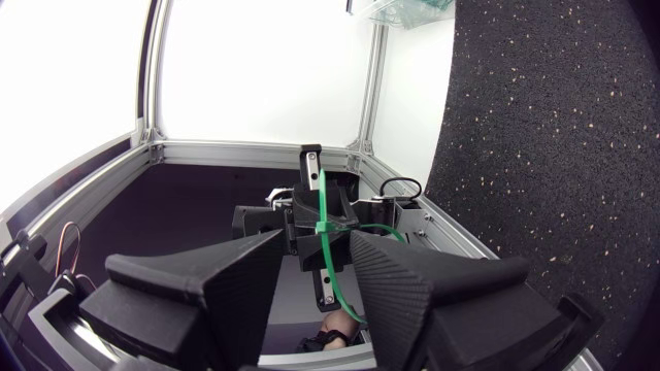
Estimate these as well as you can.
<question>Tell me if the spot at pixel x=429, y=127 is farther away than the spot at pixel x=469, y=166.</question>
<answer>yes</answer>
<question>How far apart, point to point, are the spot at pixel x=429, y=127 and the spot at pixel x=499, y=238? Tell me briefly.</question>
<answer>Around 30.1 cm.</answer>
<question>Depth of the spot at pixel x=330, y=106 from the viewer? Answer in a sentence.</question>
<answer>That's 77.5 cm.</answer>
